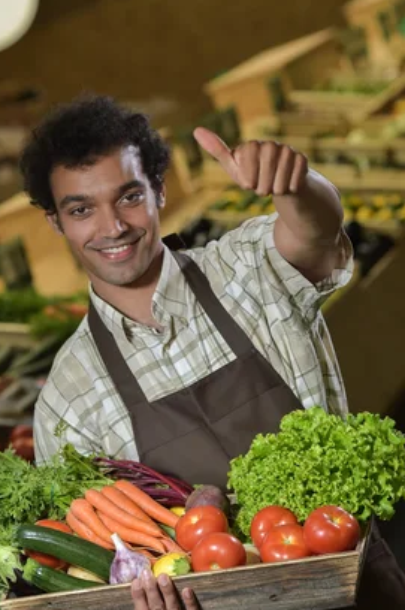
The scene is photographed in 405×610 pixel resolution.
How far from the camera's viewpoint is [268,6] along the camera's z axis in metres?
11.9

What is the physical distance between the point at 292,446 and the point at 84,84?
9.24 m

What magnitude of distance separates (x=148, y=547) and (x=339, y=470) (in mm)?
436

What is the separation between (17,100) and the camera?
375 inches

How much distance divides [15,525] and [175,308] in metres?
0.58

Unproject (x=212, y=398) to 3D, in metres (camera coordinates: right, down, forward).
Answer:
(0.02, 0.21, 2.38)

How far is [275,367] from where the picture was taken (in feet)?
7.87

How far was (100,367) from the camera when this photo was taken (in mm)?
2423

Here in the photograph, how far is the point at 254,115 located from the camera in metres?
7.18

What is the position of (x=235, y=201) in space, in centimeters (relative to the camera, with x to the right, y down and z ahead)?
(18, -57, 590)

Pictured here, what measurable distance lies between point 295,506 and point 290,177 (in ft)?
2.12

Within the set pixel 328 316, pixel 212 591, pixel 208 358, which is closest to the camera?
pixel 212 591

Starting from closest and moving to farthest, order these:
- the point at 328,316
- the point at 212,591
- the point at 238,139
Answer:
1. the point at 212,591
2. the point at 328,316
3. the point at 238,139

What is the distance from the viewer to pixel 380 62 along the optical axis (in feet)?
26.0

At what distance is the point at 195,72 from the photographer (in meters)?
11.7

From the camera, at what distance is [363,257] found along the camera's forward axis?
5.30m

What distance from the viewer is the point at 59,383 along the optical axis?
2432 millimetres

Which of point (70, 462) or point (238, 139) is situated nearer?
point (70, 462)

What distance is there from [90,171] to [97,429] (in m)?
0.58

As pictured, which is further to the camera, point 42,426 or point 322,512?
point 42,426

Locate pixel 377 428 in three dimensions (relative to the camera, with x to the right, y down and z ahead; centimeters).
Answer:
(35, 25, 218)

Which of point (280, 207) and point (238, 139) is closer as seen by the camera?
point (280, 207)

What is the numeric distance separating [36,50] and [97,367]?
8902mm
